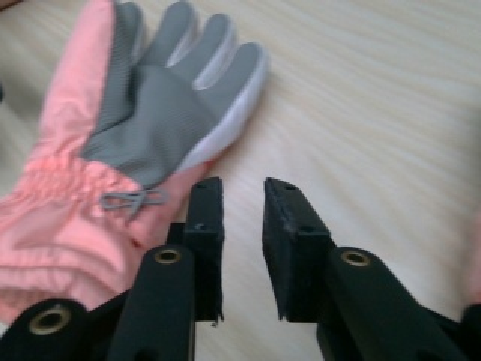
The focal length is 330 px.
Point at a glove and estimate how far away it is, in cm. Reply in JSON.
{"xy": [148, 109], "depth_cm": 16.4}
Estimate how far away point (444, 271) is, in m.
0.152
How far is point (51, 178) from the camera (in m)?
0.146
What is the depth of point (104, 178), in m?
0.143
